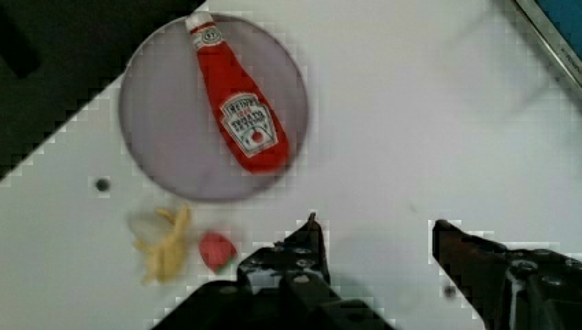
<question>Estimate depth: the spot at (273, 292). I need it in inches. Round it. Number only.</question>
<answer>4</answer>
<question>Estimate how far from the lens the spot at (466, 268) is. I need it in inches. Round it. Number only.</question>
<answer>6</answer>
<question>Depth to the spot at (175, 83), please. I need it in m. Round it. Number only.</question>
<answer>0.55</answer>
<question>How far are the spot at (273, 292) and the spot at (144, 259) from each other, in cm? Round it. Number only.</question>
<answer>48</answer>
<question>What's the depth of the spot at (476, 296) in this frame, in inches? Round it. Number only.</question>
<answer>6</answer>
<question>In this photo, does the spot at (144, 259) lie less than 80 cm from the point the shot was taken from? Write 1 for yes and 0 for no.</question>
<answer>1</answer>
